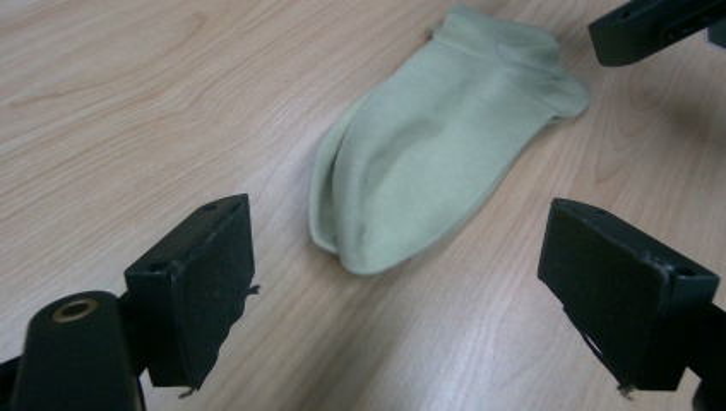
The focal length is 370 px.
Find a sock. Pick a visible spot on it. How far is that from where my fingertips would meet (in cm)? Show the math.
Where the fingertips would meet: at (394, 230), depth ≈ 11.4 cm
Sock: at (428, 161), depth ≈ 17.7 cm
Forward = object depth − fingertip depth = 17.7 − 11.4 = 6.3 cm
Right of the fingertips ≈ 2.2 cm
Down from the fingertips ≈ -2.8 cm
Distance = √(forward² + right² + down²) = √(6.3² + 2.2² + (-2.8)²) = 7.2 cm
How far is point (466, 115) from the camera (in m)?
0.196
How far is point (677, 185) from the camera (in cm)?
21.0
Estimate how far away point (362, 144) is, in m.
0.154
